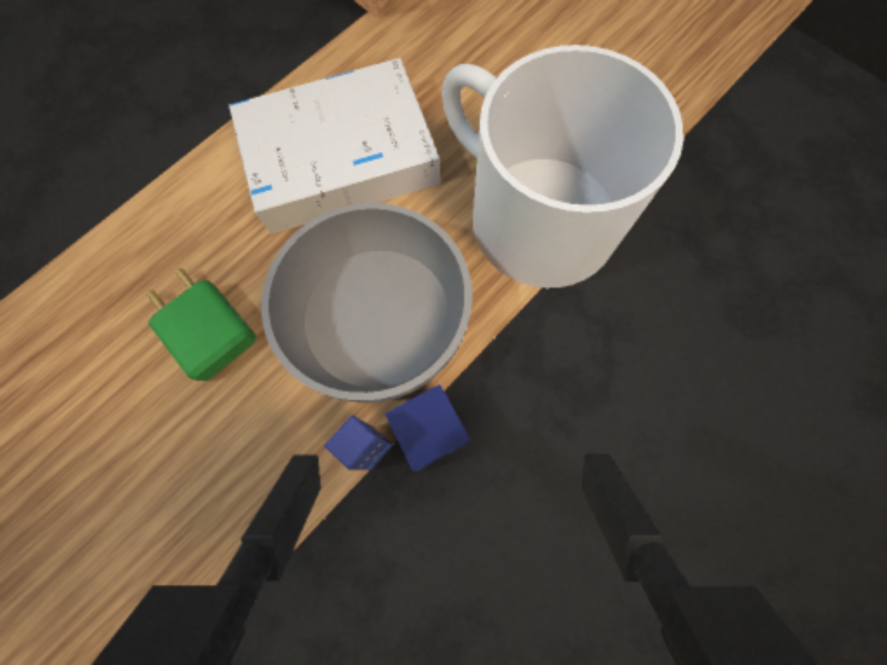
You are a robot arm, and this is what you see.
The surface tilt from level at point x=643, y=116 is 90 degrees.
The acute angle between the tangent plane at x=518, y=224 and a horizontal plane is 90 degrees.
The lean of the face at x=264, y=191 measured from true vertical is 90 degrees.
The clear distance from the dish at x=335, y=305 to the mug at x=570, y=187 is 0.8 in.
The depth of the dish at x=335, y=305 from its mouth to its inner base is 1.2 in.
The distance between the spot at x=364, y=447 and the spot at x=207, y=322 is 4.7 in.
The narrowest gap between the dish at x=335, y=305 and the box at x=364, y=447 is 0.3 in.
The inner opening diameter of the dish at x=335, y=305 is 3.7 in.
